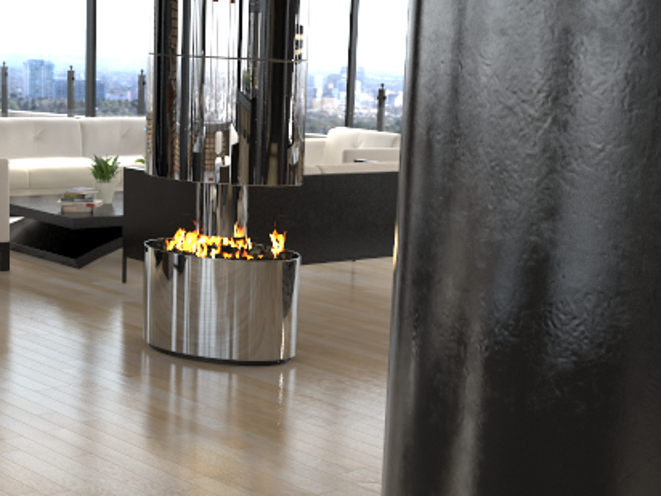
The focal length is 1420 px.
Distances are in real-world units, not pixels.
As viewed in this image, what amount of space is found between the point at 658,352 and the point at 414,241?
0.39m

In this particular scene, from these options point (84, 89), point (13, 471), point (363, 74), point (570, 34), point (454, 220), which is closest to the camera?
point (570, 34)

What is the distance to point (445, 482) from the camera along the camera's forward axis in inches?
78.8

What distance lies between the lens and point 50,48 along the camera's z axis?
12.2 m

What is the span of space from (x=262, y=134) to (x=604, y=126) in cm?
502

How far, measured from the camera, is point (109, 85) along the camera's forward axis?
12669 millimetres

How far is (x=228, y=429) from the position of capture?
19.1 ft

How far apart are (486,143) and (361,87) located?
11.7 m

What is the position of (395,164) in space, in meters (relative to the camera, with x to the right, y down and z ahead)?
(0.44, -0.55, 9.61)

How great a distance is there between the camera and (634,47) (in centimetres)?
181

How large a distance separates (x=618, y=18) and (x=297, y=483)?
3.56 meters

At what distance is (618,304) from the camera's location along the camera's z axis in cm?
185

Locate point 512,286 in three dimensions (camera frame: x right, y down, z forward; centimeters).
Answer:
(24, 5, 191)

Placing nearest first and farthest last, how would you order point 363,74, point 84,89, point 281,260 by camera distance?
1. point 281,260
2. point 84,89
3. point 363,74

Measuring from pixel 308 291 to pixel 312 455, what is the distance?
368 centimetres

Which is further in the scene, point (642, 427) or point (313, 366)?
point (313, 366)

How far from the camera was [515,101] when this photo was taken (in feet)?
6.17

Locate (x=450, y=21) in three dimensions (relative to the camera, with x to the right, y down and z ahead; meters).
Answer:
(0.16, -0.30, 1.94)

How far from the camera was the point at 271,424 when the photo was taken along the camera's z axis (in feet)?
19.5

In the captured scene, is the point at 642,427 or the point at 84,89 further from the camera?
the point at 84,89

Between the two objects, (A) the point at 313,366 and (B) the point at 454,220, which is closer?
(B) the point at 454,220

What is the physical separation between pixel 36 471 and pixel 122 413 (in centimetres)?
88

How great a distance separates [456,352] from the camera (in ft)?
6.47
